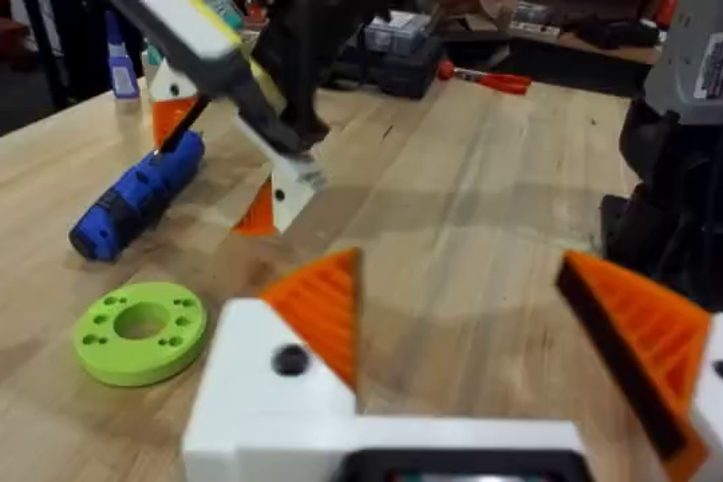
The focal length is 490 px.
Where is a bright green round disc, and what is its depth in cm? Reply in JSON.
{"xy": [141, 327], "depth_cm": 36.7}
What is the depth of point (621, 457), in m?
0.314
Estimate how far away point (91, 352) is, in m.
0.325
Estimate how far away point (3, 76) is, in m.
2.931
